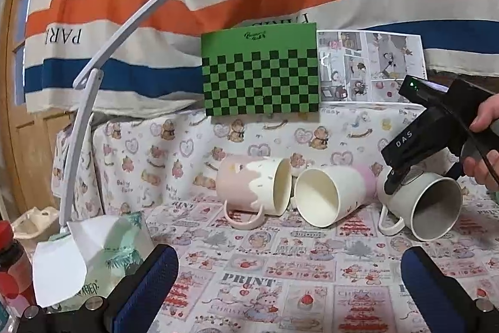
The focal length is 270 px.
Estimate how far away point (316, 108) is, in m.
0.37
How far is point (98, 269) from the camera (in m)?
0.17
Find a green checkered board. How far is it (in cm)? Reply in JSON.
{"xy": [261, 68], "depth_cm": 35.5}
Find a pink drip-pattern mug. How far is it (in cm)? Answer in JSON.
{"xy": [255, 191], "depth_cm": 34.2}
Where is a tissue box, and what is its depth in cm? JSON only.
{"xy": [117, 249], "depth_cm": 19.5}
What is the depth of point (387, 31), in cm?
46.1
